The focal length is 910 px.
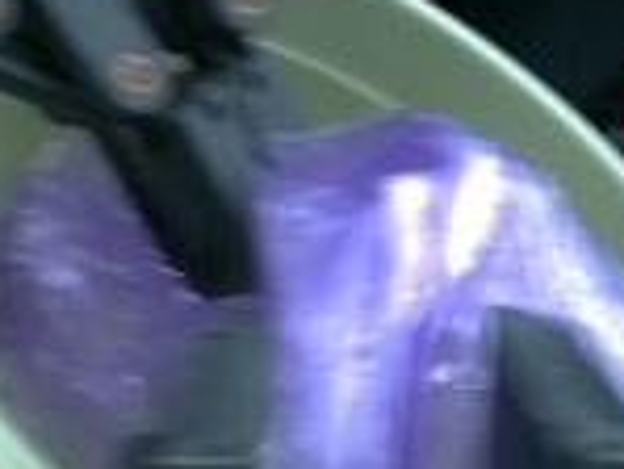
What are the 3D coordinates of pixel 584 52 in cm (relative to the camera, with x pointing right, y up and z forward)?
(45.2, 30.0, 154.8)

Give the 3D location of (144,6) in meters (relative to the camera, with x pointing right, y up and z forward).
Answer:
(-0.025, 0.034, 0.138)

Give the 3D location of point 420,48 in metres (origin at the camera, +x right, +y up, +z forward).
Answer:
(0.032, 0.055, 0.278)

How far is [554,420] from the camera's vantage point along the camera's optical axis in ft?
0.244

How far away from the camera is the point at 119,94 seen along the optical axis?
4.59 inches

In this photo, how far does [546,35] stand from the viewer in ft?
5.095

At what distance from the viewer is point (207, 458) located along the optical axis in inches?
2.75

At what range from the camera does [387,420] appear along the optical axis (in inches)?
3.52

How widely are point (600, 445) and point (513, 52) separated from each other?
5.203 feet

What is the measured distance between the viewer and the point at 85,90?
0.378 ft

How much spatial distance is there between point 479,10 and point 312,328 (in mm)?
1543

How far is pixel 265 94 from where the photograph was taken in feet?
0.456

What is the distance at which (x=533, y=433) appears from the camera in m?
0.076

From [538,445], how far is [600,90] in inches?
63.11

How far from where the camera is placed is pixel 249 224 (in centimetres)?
12.8

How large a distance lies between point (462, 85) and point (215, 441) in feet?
0.727

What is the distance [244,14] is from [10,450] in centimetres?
6.9
